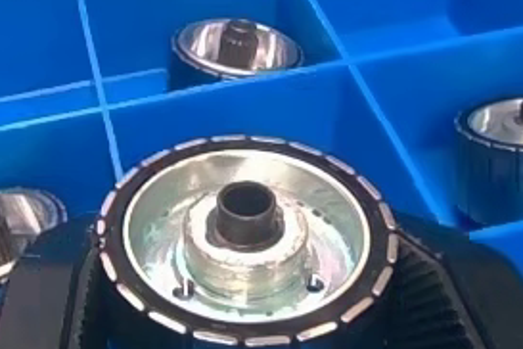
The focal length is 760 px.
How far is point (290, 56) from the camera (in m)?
0.191
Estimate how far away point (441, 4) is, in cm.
22.1
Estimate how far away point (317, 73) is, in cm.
17.0
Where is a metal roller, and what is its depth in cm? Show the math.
Position in the image: (244, 238)
Opposite edges: (112, 290), (387, 290)
Size in the image = 387 − 112 = 275 px
True size ≈ 3.0 cm
Depth = focal length × true size / size in the image = 760 × 3.0 / 275 = 8.3 cm
